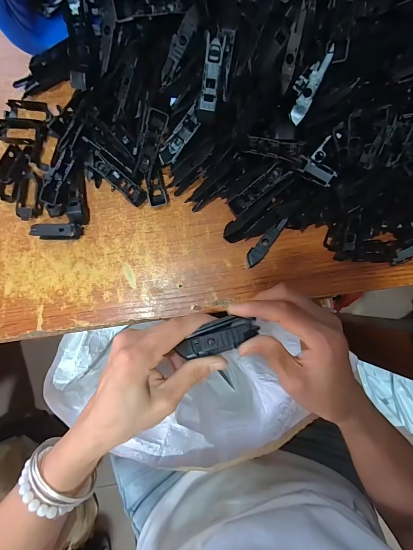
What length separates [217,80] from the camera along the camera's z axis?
9.91 inches

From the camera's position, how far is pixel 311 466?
0.348 m

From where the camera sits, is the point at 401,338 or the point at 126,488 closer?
the point at 126,488

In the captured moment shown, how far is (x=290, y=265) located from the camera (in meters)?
0.312

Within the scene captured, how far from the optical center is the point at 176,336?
0.706 feet

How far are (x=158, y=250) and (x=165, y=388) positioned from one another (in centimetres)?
15.2

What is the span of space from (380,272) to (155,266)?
24.4cm

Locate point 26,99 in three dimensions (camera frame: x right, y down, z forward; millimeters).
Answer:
(-197, -193, 317)

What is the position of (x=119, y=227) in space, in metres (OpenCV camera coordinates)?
(-0.095, -0.052, 0.316)

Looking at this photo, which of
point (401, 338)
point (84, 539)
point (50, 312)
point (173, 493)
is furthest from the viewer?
point (84, 539)

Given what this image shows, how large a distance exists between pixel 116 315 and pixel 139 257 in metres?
0.067

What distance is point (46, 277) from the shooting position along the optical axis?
309mm

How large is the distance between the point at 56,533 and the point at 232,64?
1.469 ft

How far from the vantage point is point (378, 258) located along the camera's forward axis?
1.011ft

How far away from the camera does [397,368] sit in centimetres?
49.3

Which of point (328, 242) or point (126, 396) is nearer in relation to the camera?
point (126, 396)

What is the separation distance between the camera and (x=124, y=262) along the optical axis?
313 mm

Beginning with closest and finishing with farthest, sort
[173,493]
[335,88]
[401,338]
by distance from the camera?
[335,88] → [173,493] → [401,338]

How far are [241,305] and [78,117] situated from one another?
0.255m

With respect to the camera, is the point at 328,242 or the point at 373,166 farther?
the point at 328,242

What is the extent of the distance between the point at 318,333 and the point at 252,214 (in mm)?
141

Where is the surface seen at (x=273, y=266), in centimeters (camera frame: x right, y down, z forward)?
(7.3, -0.9, 31.4)

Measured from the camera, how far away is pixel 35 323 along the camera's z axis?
305 millimetres
